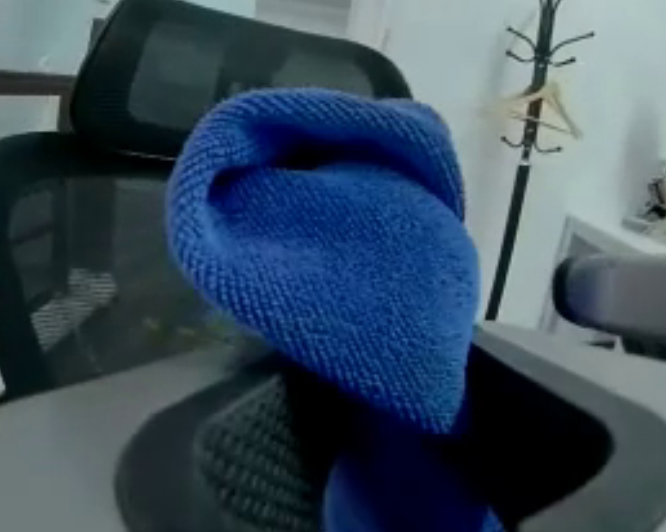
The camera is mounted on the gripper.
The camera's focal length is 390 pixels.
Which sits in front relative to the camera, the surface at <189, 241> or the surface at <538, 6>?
the surface at <189, 241>
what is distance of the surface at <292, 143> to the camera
0.3 feet
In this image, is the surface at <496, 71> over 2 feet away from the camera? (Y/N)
Y
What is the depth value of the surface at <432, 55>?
4.4 feet
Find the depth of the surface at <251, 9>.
9.5 feet
